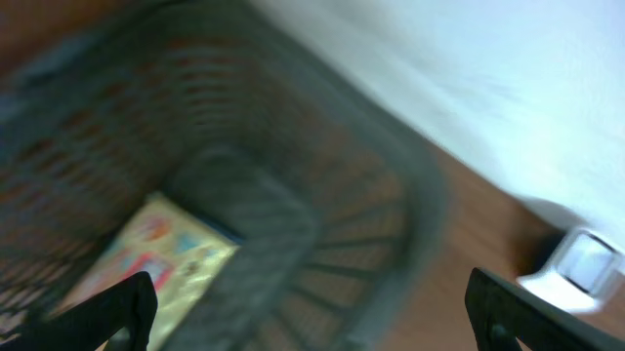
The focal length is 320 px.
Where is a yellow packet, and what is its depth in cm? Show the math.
Pixel: (168, 245)
Edges: (111, 247), (190, 309)
Size in pixels = √((190 - 111)² + (309 - 247)²) = 100 px
True size ≈ 12.4 cm
Depth = focal length · true size / size in pixels = 320 · 12.4 / 100 = 39.7 cm
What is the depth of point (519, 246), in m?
0.570
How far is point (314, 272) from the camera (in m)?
0.381
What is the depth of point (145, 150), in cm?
36.8
